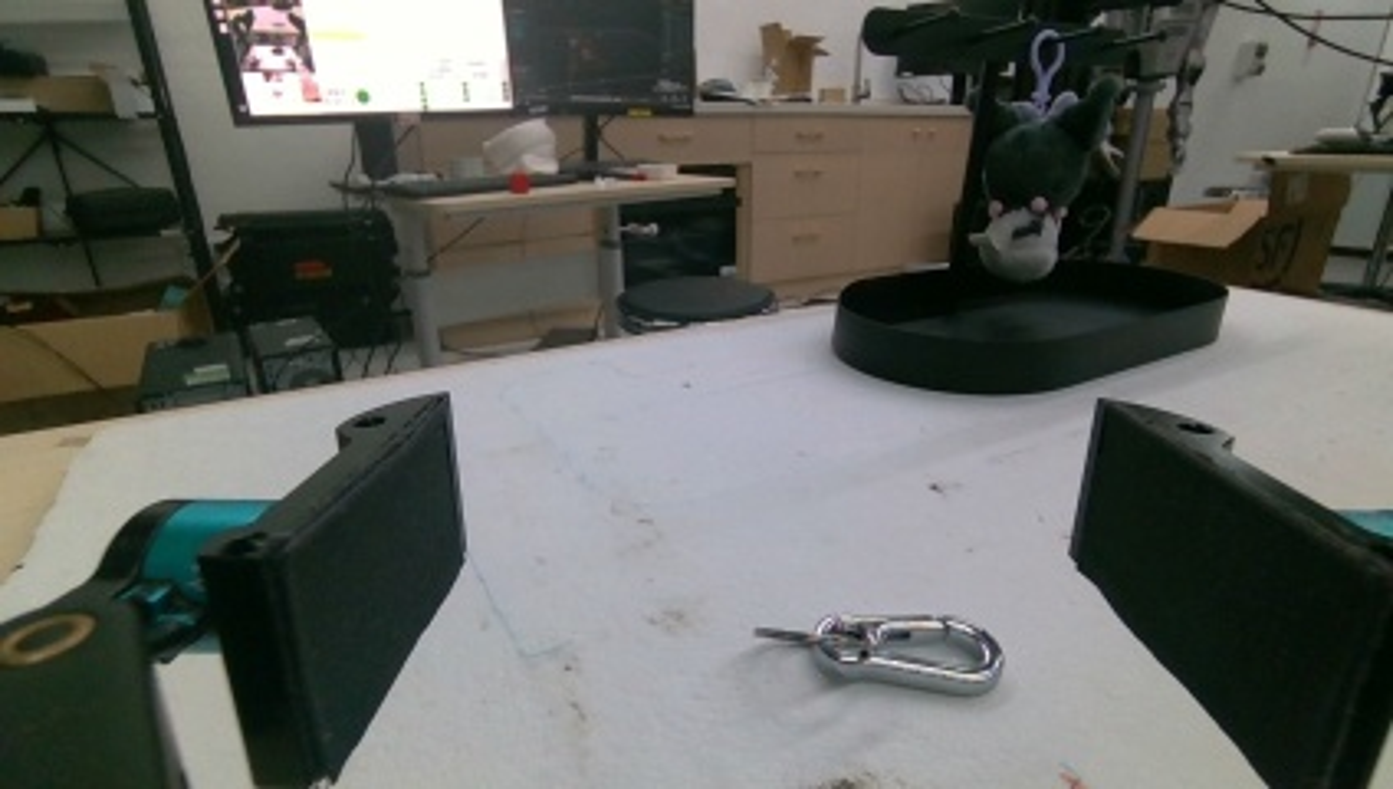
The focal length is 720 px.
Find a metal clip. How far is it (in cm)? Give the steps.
Position in the image: (859, 642)
Endpoints: (757, 627), (1004, 663)
Apparent size = √((1004 - 757)² + (663 - 627)²) = 250 px
Actual size ≈ 6.4 cm
Depth = focal length × actual size / apparent size = 720 × 6.4 / 250 = 18.4 cm
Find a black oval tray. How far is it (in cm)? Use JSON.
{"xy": [960, 353], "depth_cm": 36.8}
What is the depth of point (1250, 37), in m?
3.43
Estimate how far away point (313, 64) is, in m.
1.42
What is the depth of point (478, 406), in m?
0.36
